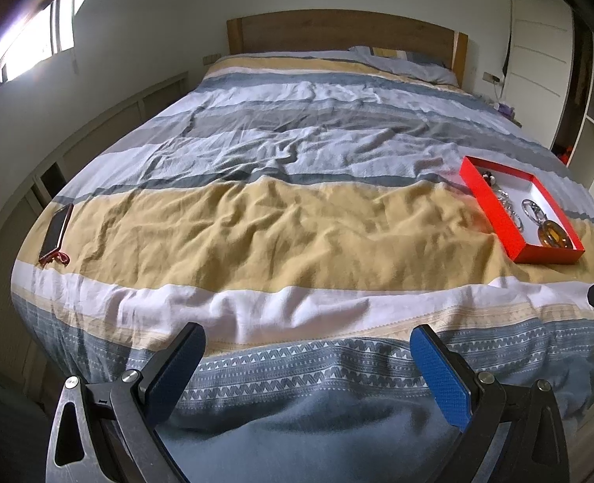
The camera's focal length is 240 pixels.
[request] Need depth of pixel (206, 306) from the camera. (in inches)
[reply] Along the camera's viewing axis, pixel (206, 306) is 8.1 in out.
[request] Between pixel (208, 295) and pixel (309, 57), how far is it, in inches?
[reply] In the real scene, pixel (309, 57) and pixel (208, 295) are separated by 61.9 in, point to point.
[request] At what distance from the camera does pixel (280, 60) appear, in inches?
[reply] Measured from the camera, pixel (280, 60) is 47.0 in away.
